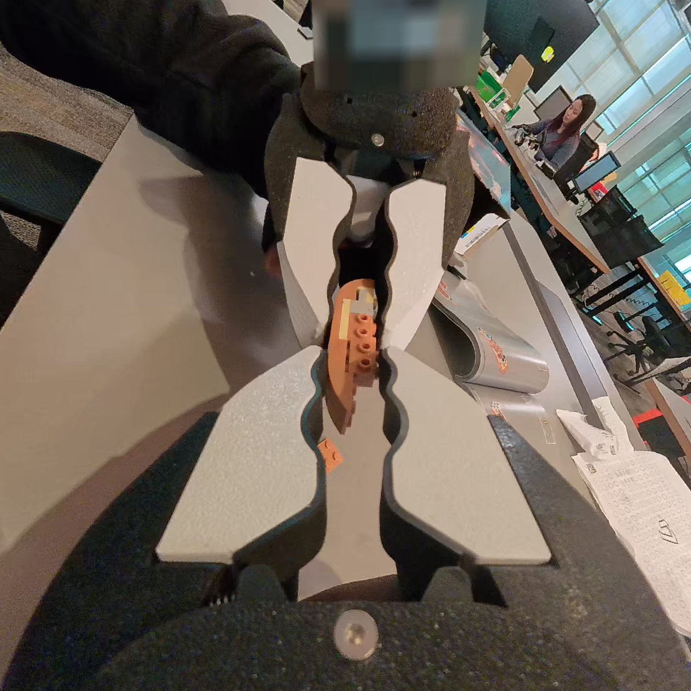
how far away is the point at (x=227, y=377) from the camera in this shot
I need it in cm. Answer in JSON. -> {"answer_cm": 20.4}
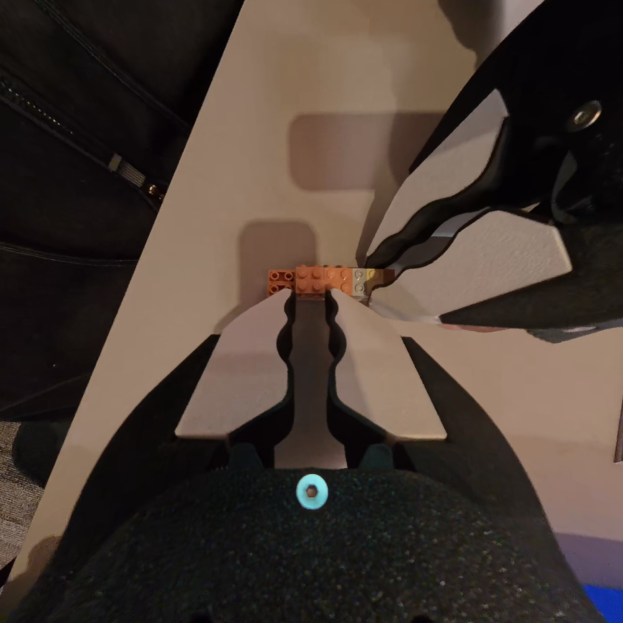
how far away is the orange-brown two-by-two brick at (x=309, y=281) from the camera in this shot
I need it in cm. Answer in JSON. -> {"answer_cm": 14.3}
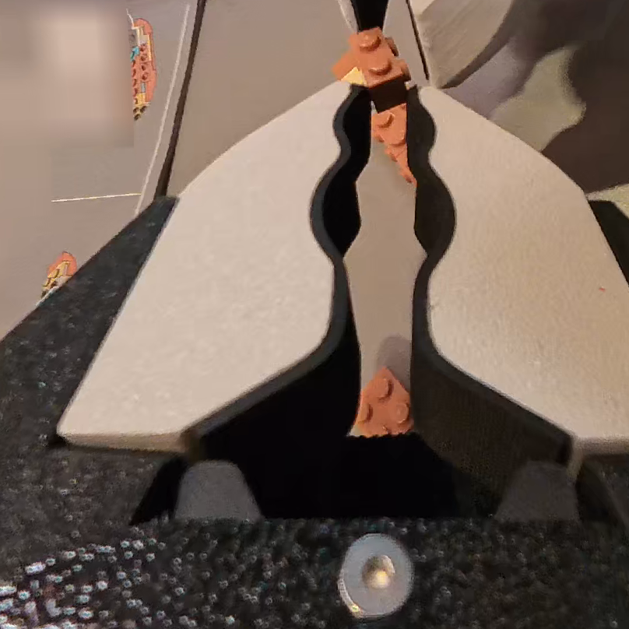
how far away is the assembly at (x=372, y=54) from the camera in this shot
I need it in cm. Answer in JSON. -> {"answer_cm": 12.5}
